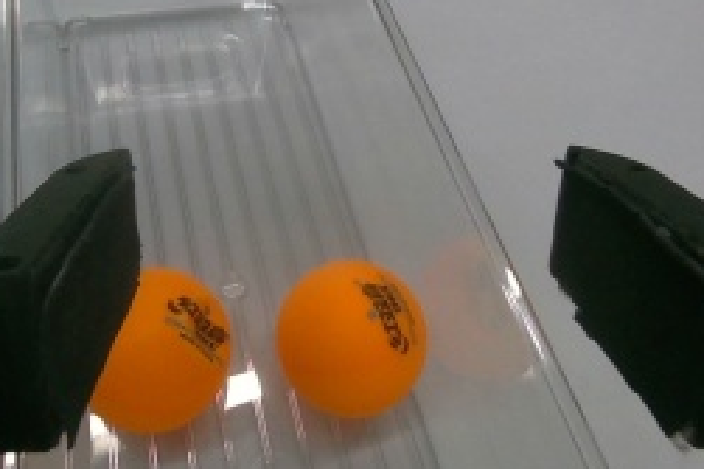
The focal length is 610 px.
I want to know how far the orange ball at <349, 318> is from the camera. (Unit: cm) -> 14.9 cm
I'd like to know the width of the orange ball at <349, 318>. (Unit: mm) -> 37 mm
